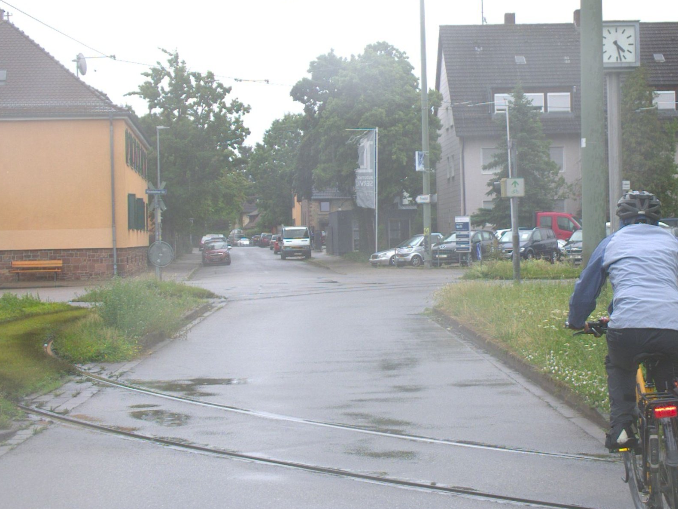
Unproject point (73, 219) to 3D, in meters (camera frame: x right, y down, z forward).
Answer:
(-10.87, -1.44, 60.25)

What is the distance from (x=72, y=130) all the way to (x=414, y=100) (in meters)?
23.3

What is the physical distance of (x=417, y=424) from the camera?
11813 mm

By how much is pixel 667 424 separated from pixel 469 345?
47.4ft

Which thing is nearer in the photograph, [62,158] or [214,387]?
[214,387]

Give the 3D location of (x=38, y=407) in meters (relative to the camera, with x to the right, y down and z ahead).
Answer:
(-2.74, 1.38, 13.42)

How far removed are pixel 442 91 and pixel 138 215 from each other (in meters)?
23.3

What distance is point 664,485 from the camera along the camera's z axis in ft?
19.5

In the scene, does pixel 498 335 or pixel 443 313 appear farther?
pixel 443 313

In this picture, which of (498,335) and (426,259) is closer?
(498,335)

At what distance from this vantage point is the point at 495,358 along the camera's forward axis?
59.6 feet

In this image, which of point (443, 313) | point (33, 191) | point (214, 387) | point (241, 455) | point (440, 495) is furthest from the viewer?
point (33, 191)

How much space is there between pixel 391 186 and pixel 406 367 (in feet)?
202

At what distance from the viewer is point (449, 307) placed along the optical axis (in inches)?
1145

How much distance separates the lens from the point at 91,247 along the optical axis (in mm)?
60411

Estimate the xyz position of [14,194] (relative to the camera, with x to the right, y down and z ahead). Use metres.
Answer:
(-13.21, -2.40, 60.06)

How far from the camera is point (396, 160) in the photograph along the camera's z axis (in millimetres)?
77420

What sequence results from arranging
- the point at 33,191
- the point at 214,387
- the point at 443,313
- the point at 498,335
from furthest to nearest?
the point at 33,191, the point at 443,313, the point at 498,335, the point at 214,387

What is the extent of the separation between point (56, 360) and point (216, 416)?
5610mm

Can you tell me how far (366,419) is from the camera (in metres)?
12.1

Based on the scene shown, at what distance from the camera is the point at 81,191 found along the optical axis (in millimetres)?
60267

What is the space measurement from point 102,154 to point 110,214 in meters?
2.47

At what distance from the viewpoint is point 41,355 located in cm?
1839
